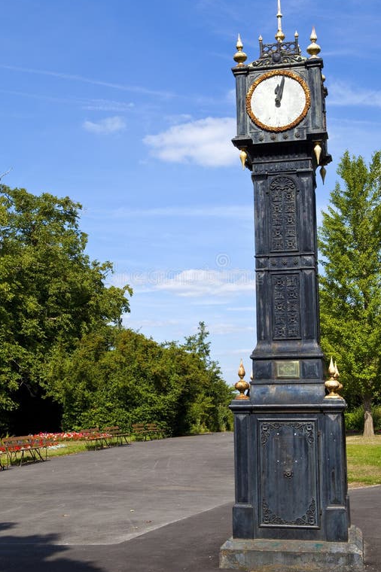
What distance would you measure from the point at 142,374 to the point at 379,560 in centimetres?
2427

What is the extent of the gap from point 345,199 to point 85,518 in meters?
21.3

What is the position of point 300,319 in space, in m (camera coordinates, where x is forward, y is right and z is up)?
(8.26, 1.32, -0.40)

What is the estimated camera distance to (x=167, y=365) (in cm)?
3141

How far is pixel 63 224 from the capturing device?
43.3 metres

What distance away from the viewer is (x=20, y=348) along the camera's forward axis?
3182 cm

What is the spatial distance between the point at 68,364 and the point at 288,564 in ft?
84.6

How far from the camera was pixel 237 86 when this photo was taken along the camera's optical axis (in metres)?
8.92

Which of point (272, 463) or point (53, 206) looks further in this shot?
point (53, 206)

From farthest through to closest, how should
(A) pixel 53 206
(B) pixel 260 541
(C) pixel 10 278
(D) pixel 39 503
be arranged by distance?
(A) pixel 53 206
(C) pixel 10 278
(D) pixel 39 503
(B) pixel 260 541

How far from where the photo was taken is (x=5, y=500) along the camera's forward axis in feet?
45.1

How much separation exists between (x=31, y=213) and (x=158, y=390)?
51.3 ft

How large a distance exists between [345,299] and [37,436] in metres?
13.8

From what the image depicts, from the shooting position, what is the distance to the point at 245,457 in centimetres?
814

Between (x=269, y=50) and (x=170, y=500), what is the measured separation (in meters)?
8.62

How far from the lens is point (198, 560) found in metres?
8.20

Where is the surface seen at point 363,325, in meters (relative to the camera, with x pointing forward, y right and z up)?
(27.97, 7.05, -1.61)

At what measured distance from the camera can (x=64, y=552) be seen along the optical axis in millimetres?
8895

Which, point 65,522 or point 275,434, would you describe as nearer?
point 275,434

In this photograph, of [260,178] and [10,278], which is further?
[10,278]

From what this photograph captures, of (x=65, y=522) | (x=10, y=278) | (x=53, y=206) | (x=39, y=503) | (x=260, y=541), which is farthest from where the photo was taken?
(x=53, y=206)

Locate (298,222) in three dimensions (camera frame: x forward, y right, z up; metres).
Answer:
(8.41, 1.33, 0.78)

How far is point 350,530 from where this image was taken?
8.21 meters
